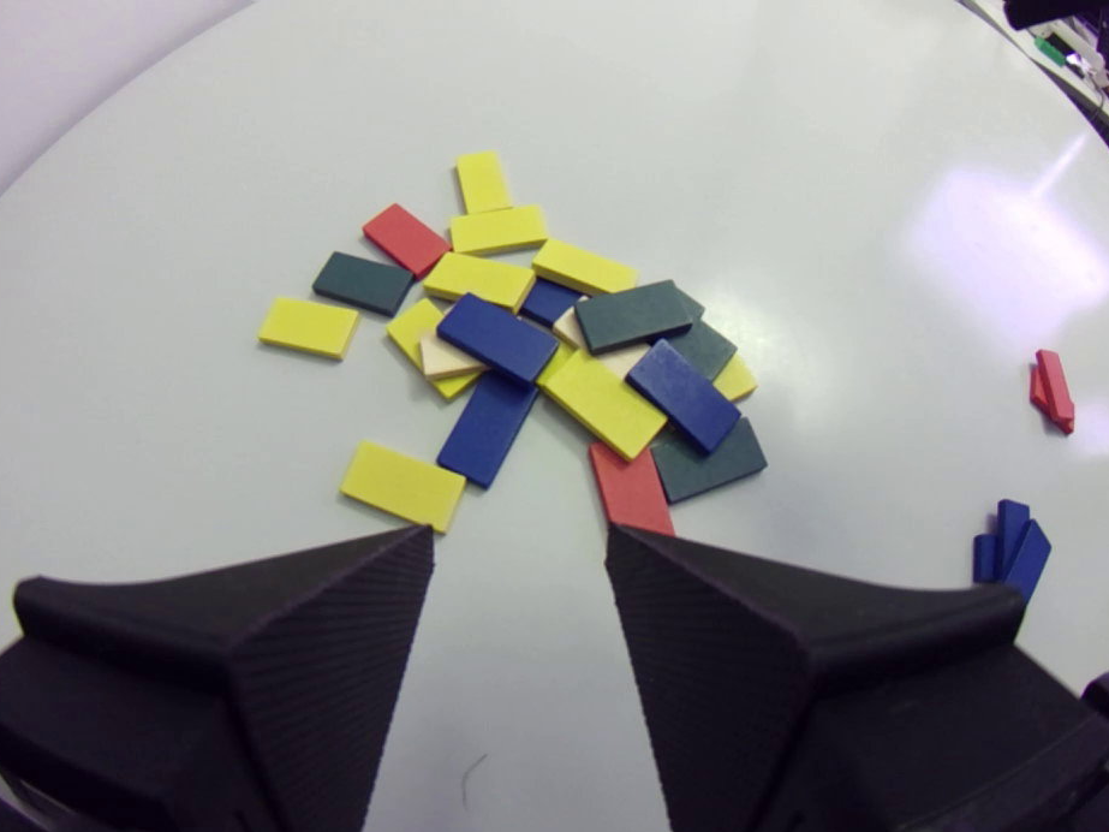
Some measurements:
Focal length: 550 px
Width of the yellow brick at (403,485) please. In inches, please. Probably around 0.8 inches.
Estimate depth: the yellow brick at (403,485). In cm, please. Around 18.9 centimeters.
